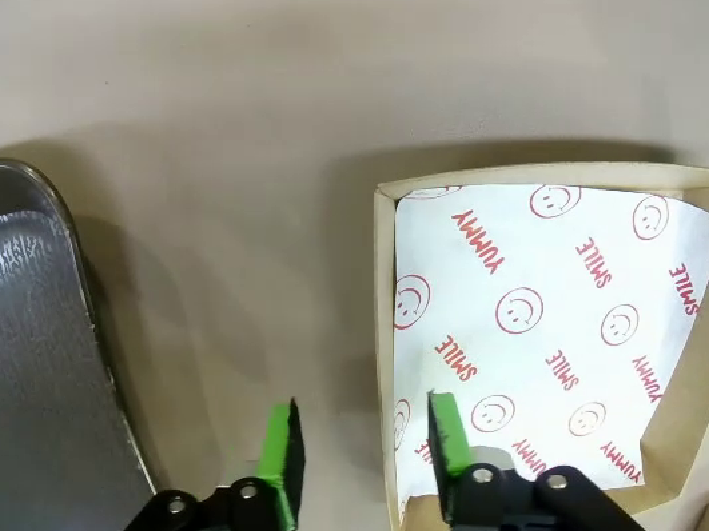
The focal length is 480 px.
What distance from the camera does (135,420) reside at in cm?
17.3

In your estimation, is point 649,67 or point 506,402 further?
point 506,402

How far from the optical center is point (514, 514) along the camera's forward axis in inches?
3.49

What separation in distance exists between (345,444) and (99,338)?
0.325 feet

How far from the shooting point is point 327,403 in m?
0.172

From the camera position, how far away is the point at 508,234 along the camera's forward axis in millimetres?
153

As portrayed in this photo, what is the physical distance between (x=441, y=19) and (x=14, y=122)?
150 mm

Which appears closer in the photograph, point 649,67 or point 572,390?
point 649,67

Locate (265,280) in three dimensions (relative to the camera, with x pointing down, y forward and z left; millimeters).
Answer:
(5, 158, 30)

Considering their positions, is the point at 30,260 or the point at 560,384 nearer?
the point at 30,260

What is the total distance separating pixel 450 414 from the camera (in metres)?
0.127

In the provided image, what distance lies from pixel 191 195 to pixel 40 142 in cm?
6.1

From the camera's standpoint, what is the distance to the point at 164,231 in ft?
0.496

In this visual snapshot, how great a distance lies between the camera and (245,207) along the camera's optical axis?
15.0cm

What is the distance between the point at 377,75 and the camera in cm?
14.0

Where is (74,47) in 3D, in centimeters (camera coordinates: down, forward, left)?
(-7.3, 13.1, 9.4)

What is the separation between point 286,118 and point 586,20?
0.105 m

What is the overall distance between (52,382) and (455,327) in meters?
0.158

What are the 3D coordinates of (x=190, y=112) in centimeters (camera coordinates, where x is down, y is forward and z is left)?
(-4.8, 14.1, 5.2)

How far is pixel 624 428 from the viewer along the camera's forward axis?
184 millimetres

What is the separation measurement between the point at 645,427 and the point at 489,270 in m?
0.117
